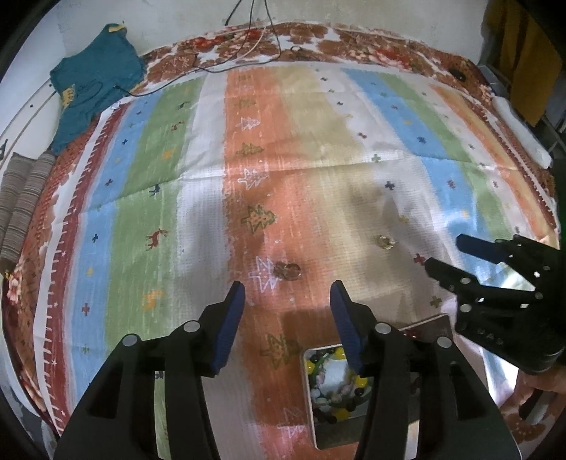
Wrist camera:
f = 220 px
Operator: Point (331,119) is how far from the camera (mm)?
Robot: 351 millimetres
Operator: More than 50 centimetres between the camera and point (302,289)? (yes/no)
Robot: No
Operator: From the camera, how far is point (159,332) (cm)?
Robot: 19.0 centimetres
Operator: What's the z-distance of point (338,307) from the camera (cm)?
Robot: 10.5 centimetres
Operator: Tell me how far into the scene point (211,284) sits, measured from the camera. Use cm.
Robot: 21.9 centimetres
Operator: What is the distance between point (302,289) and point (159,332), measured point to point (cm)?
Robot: 16.7 centimetres
